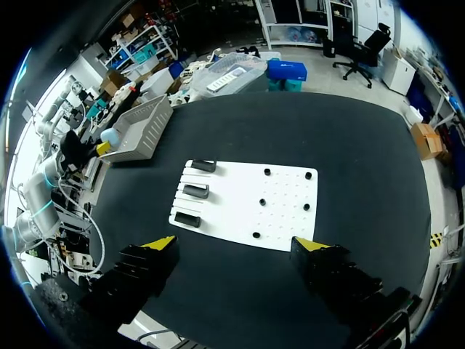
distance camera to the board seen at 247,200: 28.7 cm
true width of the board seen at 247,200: 16.0 cm
